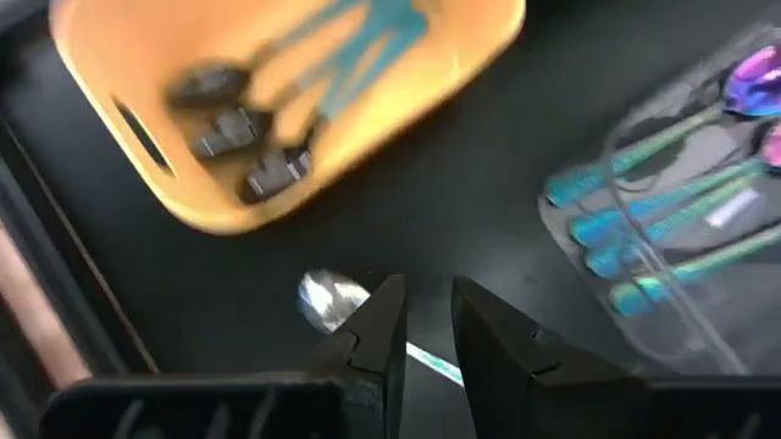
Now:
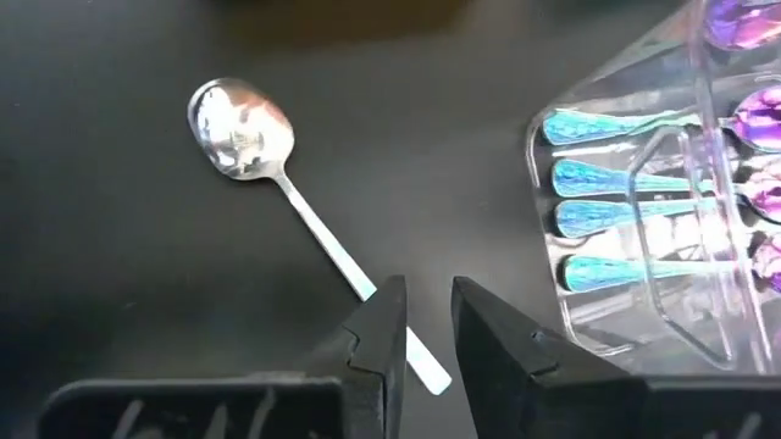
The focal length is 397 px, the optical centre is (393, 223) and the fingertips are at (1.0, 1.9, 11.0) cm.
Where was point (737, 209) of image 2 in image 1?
[761, 176]
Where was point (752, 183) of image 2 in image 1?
[766, 145]
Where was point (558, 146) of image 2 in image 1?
[564, 208]
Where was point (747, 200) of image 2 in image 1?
[769, 164]
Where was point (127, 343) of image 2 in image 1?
out of view
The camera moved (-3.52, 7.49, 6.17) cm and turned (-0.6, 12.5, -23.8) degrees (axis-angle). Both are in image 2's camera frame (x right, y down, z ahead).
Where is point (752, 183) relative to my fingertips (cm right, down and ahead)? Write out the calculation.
Same point in image 1: (766, 145)
Lens distortion: small
Corrected for the turn = (766, 145) rotated by (0.6, -12.5, 23.8) degrees = (631, 270)
Shift in x = 631 - 752 = -121 px
Pixels from centre = 631 - 393 = 238 px
Depth = (focal length * move right - pixels from centre * move ahead) / shift = (397 * (-3.52) - 238 * 6.17) / (-121) = (-1397.44 - 1468.46) / (-121) = -2865.9 / (-121) = 23.7 cm
Right of the camera: about 21.7 cm
Down from the camera: about -2.4 cm
From the fingertips = (right, down, depth) - fingertips = (21.7, -2.4, 23.7) - (1.0, 1.9, 11.0) = (20.7, -4.3, 12.7) cm
Between the fingers? no
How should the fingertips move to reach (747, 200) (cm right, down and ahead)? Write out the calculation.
Same point in image 1: (769, 164)
Lens distortion: small
Corrected for the turn = (769, 164) rotated by (0.6, -12.5, 23.8) degrees = (627, 286)
Shift in x = 627 - 747 = -120 px
Pixels from centre = 627 - 393 = 234 px
Depth = (focal length * move right - pixels from centre * move ahead) / shift = (397 * (-3.52) - 234 * 6.17) / (-120) = (-1397.44 - 1443.78) / (-120) = -2841.22 / (-120) = 23.7 cm
Right of the camera: about 21.4 cm
Down from the camera: about -1.4 cm
From the fingertips = (right, down, depth) - fingertips = (21.4, -1.4, 23.7) - (1.0, 1.9, 11.0) = (20.4, -3.3, 12.7) cm
Between the fingers? no
